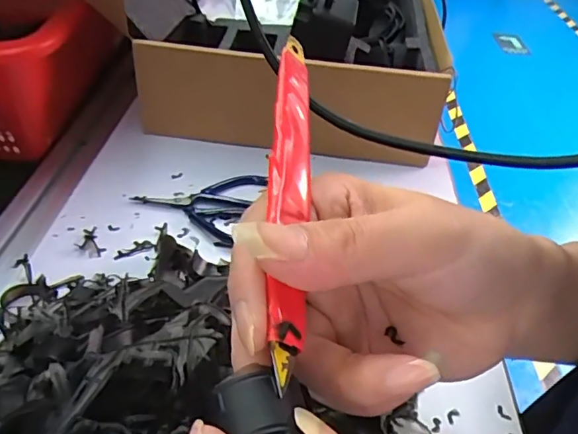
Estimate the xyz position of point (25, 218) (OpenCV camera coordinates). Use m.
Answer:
(-0.190, 0.001, 0.381)

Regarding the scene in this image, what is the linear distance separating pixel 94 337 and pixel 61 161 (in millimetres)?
231

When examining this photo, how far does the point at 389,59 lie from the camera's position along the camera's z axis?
0.542m

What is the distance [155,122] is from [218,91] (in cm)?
8.1

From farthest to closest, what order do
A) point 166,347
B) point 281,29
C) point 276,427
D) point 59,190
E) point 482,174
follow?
point 482,174 > point 281,29 > point 59,190 > point 166,347 > point 276,427

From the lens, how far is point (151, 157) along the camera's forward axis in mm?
445

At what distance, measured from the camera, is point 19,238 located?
1.192 feet

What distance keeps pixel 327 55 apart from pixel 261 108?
0.280ft

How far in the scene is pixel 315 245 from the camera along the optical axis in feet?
0.434

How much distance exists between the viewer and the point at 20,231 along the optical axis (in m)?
0.369

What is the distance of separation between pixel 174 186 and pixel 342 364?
0.974 feet

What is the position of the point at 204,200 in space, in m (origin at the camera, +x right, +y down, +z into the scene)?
(-0.063, -0.013, 0.396)

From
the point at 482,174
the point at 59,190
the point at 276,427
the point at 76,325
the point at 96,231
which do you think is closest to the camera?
the point at 276,427

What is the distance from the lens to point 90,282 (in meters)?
0.325

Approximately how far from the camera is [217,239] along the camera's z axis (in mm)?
369

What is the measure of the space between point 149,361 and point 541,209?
68.90 inches

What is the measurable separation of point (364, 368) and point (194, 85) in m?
0.365

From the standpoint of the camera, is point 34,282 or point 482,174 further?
point 482,174

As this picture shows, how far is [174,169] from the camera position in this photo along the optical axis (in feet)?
1.410

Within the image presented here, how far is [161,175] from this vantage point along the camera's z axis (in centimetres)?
42.8

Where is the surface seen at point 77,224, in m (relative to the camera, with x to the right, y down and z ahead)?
(-0.149, 0.005, 0.373)

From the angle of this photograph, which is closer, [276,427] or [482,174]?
[276,427]

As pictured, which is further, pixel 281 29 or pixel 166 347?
pixel 281 29
